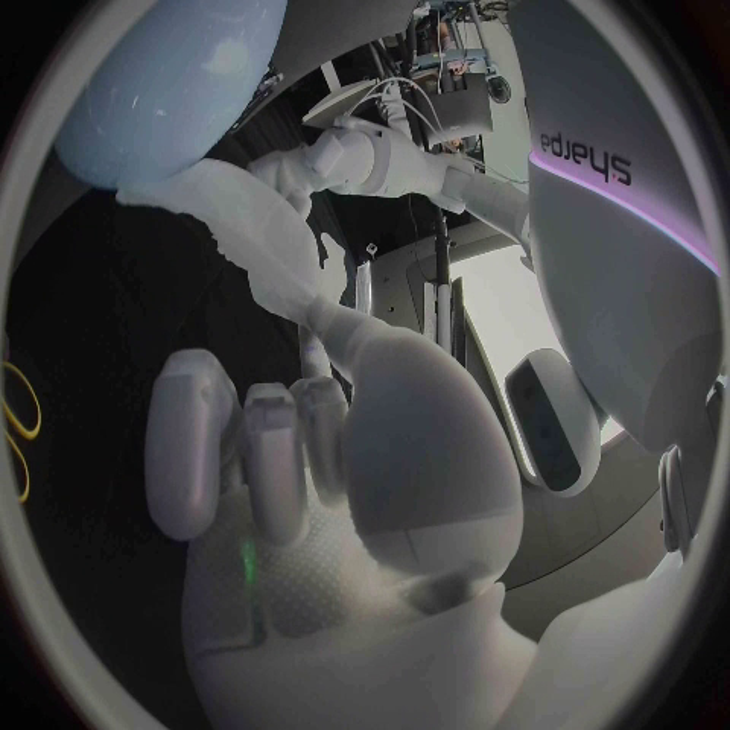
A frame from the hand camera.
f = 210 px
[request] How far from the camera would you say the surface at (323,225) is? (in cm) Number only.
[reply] 201.6
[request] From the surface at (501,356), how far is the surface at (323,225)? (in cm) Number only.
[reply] 200.2
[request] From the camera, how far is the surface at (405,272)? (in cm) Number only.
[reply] 252.7
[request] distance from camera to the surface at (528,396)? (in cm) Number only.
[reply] 27.2
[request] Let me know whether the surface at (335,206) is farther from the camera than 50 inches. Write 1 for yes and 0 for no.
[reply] 1
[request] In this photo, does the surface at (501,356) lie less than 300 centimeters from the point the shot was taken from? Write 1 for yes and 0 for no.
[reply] 1
